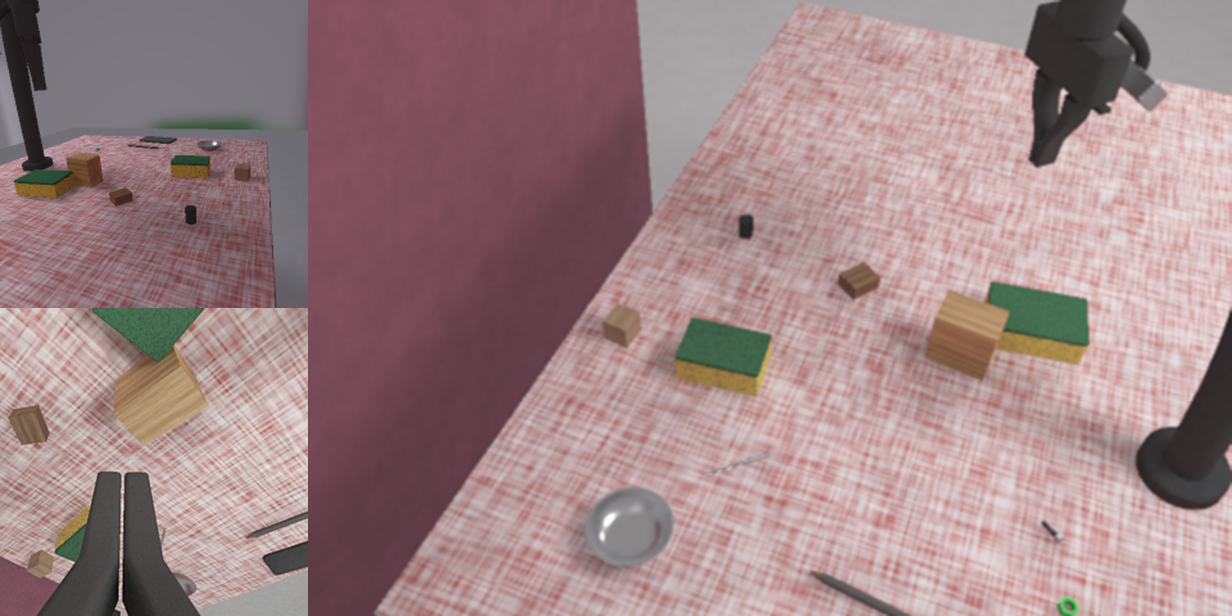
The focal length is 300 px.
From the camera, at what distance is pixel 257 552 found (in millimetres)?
544

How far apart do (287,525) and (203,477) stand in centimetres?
16.9

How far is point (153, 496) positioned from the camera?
0.436 metres

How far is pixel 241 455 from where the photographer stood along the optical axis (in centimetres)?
39.9

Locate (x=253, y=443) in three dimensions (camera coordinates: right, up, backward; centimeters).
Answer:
(12.1, 2.3, -38.8)

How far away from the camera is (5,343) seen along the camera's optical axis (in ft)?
0.912

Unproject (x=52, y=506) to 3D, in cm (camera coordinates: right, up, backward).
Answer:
(-15.4, -6.7, -43.3)

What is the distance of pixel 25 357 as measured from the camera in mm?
289

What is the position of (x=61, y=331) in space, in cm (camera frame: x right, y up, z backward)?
(-9.0, 12.7, -27.8)

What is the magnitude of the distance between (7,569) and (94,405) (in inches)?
29.18

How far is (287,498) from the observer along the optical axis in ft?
1.502

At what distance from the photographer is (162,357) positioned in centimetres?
26.6

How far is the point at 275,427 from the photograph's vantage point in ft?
1.229

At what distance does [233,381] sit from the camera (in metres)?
0.330
